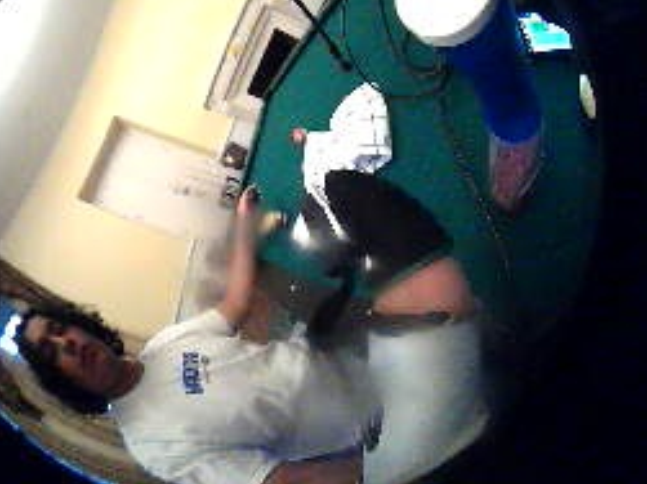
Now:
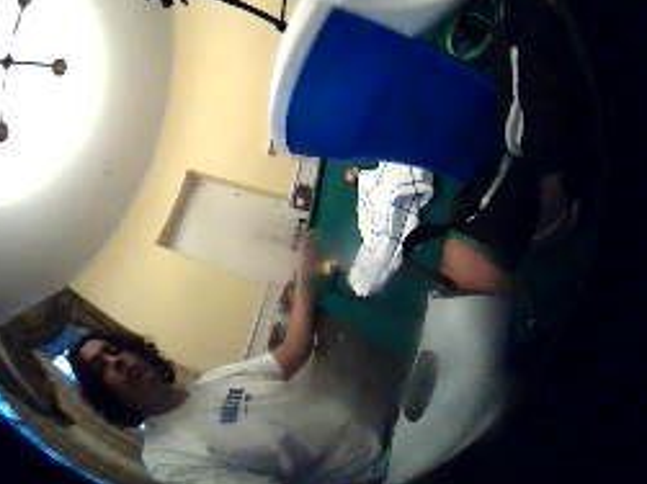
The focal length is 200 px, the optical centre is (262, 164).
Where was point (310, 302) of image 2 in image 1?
[251, 255]
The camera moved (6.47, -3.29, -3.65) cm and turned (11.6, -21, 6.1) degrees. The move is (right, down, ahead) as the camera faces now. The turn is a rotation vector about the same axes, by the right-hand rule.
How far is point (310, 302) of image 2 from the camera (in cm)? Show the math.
Match in image 1: (251, 255)
Lens distortion: too large to triangulate
Depth by eye ≈ 55.4 cm
